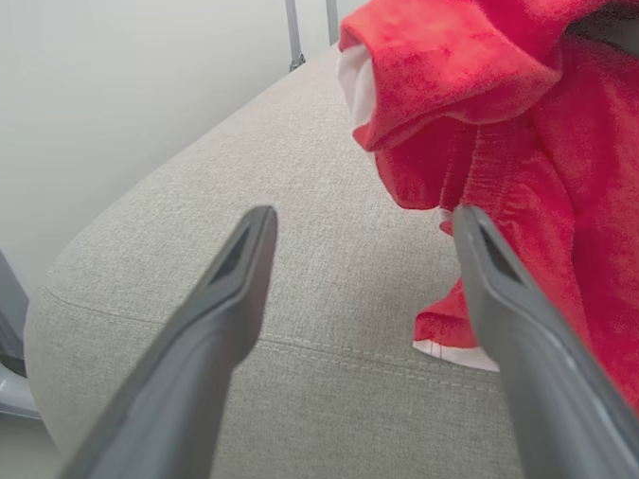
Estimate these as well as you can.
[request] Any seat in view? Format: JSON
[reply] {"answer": true}
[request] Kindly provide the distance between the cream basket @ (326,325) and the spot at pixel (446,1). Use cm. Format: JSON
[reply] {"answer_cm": null}
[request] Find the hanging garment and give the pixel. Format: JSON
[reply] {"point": [578, 144]}
